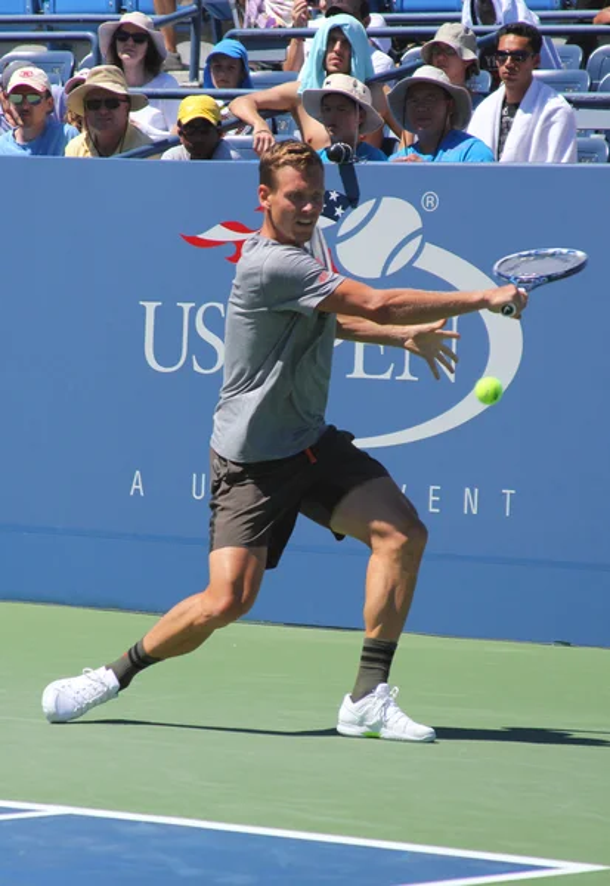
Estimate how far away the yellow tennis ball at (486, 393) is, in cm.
1150.0
